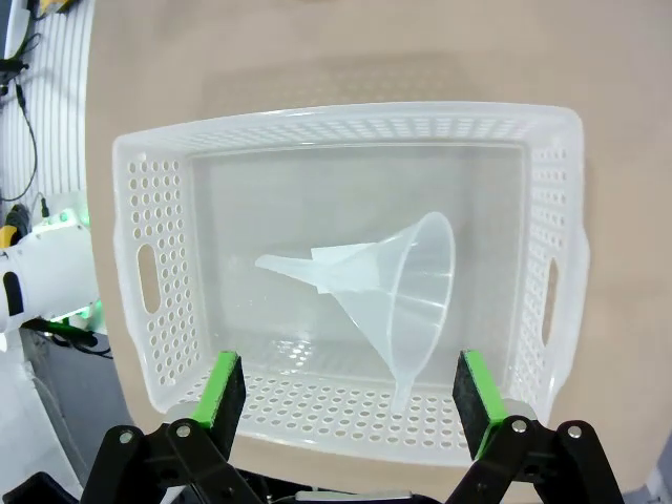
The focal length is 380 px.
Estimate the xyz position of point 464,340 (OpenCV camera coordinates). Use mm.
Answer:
(93, 62, 268)

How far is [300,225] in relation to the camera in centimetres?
28.1

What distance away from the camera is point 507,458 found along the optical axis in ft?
0.255

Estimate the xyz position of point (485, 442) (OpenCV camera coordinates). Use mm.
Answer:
(43, 54, 96)

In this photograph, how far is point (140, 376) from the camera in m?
0.365

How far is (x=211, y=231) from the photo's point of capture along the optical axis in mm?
302

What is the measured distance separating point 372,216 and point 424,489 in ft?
0.847

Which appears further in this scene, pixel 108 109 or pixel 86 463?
pixel 86 463

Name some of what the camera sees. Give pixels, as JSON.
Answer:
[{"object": "clear plastic funnel", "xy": [410, 295]}]

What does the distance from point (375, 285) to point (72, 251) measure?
17.97 inches

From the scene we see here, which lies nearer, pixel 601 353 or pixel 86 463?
pixel 601 353

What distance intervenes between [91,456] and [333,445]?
2.627 metres

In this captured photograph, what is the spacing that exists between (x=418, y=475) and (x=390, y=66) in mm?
340

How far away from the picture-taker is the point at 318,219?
0.907ft

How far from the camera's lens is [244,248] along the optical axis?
0.297 meters

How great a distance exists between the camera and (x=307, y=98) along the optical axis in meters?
0.259

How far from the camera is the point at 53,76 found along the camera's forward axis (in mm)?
488

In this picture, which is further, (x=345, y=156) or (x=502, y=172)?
(x=345, y=156)
